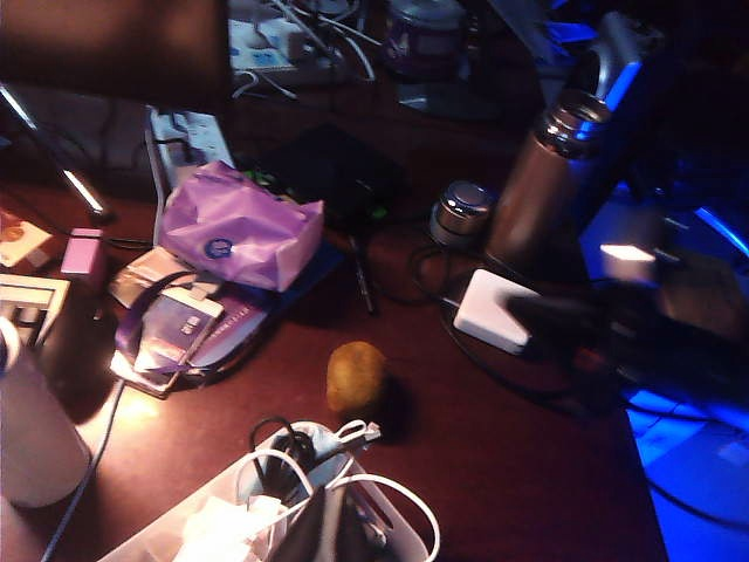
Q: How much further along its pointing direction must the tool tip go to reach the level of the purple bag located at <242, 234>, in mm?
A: Approximately 409mm.
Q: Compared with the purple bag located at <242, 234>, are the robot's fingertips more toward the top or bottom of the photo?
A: The robot's fingertips are nearer the bottom of the photo than the purple bag located at <242, 234>.
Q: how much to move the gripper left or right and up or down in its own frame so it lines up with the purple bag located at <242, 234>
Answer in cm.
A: Move the gripper 13.3cm to the left and 13.1cm down.
